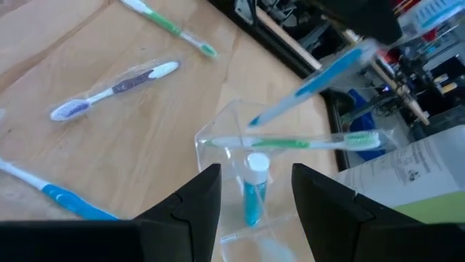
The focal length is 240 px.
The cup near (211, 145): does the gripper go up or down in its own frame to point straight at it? down
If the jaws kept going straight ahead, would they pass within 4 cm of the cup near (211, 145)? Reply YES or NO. NO
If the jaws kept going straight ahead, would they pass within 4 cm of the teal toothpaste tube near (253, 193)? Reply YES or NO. NO
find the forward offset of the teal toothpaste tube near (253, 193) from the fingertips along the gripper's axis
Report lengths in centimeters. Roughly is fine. 10 cm
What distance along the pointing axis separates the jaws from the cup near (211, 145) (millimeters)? 174 mm
